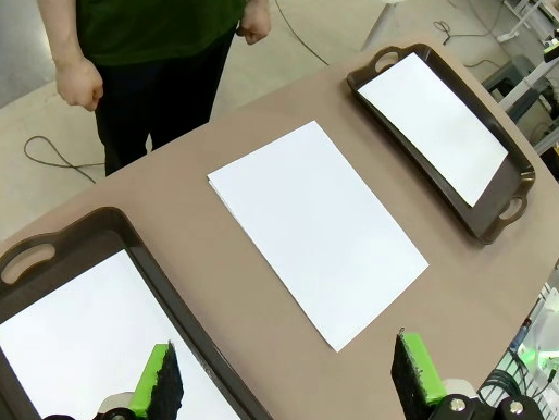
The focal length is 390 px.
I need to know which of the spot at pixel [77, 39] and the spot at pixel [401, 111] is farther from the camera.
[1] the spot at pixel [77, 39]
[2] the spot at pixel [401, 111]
2

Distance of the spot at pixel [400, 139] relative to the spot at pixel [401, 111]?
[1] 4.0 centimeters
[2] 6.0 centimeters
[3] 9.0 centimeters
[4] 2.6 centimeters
3

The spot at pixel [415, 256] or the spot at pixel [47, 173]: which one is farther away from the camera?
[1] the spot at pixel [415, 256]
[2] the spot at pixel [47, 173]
2

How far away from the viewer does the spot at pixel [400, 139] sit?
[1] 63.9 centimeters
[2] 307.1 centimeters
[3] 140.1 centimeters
1

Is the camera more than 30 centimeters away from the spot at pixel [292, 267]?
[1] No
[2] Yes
2

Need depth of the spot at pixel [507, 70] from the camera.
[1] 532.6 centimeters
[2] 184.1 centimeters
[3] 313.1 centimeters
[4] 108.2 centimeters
2

